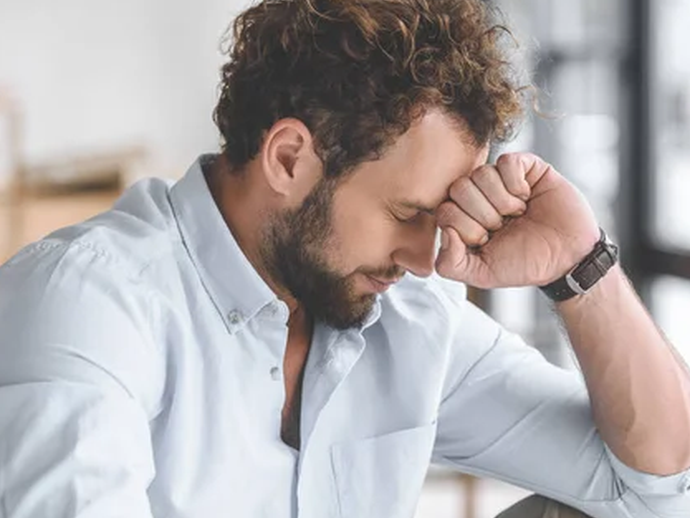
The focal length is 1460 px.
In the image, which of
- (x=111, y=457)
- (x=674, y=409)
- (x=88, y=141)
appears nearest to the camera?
(x=111, y=457)

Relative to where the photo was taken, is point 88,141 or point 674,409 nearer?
point 674,409

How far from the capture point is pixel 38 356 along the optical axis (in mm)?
1366

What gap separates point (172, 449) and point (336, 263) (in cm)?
27

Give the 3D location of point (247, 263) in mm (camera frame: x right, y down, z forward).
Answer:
(-106, 5, 1590)

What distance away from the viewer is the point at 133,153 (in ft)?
14.4

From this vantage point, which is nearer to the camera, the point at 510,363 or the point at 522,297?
the point at 510,363

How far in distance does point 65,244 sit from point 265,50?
1.10ft

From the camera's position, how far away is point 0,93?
455cm

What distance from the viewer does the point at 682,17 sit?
12.4 ft

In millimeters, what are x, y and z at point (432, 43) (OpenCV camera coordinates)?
(95, -234, 1585)

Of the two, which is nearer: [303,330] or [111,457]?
[111,457]

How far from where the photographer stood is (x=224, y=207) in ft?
5.51

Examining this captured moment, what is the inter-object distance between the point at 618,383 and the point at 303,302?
1.24ft

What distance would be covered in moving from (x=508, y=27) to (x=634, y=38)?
251 cm

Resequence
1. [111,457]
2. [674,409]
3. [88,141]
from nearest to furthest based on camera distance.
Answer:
1. [111,457]
2. [674,409]
3. [88,141]

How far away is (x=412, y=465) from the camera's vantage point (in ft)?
5.71

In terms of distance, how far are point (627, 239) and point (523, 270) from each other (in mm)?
2517

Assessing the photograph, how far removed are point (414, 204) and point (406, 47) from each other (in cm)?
17

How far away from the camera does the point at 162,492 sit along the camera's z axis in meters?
1.56

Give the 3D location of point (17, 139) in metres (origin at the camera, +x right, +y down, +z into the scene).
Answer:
(-0.99, -0.36, 4.45)

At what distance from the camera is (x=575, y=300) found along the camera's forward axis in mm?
1691

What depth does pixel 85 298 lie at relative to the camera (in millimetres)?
1423
